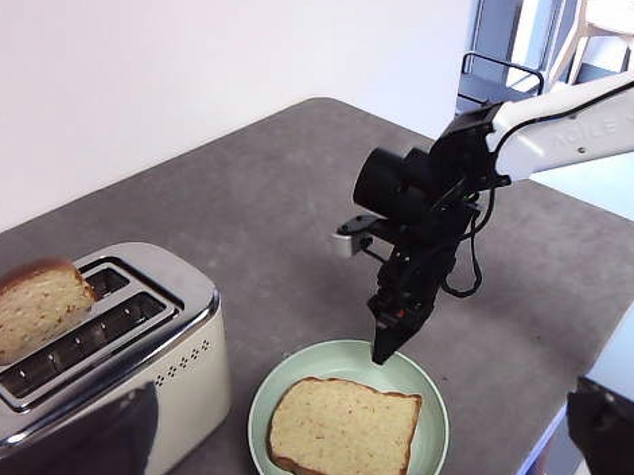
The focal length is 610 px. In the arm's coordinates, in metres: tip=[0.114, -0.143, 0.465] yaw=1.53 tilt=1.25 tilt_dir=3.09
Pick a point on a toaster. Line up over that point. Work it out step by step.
Toaster: pixel (151, 330)
Spot straight below the gripper: below the image
Error right in the image ≈ -0.173 m
Error up in the image ≈ 0.294 m
Image right, in the arm's axes = (cos(yaw), sin(yaw)) = (cos(1.53), sin(1.53)) = (0.041, 0.999)
Image up, in the arm's axes = (-sin(yaw), cos(yaw)) = (-0.999, 0.041)
Move = error right × image right + error up × image up = -0.173 × (0.041, 0.999) + 0.294 × (-0.999, 0.041) = (-0.301, -0.161) m
Goal = tip + move = (0.114, -0.143) + (-0.301, -0.161) = (-0.187, -0.304) m
Distance to move = √((-0.301)² + (-0.161)²) = 0.341 m
Lined up before moving (within 0.02 m)? 0.341 ≥ 0.02, so no
